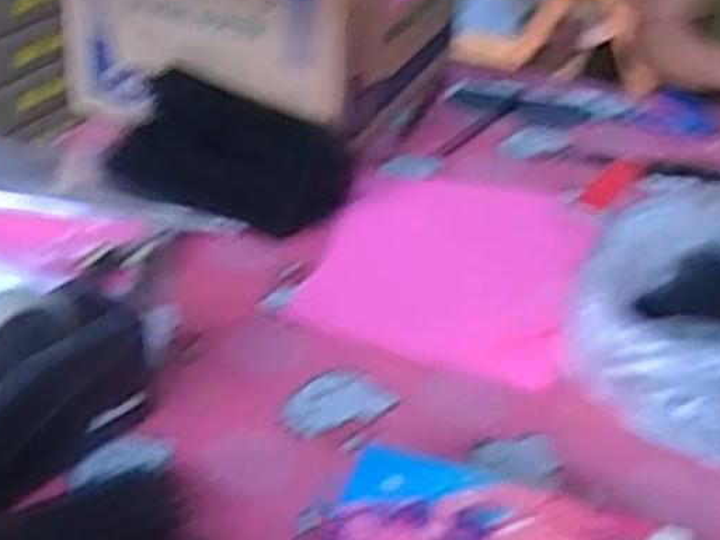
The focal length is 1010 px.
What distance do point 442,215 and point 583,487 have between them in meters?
0.368

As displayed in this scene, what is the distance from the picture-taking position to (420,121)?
4.035ft

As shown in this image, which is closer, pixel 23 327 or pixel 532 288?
pixel 23 327

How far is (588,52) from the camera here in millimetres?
2606

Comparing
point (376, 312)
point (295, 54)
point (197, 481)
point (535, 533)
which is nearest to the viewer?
point (535, 533)

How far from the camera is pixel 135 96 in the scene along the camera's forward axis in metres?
1.122

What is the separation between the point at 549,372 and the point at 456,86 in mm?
603

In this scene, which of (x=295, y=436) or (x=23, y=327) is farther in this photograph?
(x=295, y=436)

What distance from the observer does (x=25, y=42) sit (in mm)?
2423

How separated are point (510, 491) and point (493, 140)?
24.83 inches

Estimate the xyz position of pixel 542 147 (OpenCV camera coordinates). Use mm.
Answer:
(213, -144, 1200)

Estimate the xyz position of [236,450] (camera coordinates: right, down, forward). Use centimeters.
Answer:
(-8.9, 12.9, 72.7)

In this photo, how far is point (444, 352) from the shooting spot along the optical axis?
0.839 m

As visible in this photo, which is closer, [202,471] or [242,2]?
[202,471]

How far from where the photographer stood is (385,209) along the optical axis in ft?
3.347

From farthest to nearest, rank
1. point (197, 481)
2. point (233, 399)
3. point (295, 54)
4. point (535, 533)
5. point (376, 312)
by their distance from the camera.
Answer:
point (295, 54) > point (376, 312) > point (233, 399) > point (197, 481) > point (535, 533)

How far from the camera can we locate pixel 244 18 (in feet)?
3.362

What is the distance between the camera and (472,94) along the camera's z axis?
131.0 cm

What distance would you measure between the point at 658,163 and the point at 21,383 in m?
0.794

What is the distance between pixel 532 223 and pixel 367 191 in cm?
17.1

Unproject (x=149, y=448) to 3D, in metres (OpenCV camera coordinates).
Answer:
(-0.149, 0.125, 0.711)

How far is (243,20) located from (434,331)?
39.7cm

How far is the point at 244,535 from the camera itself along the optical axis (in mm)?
665
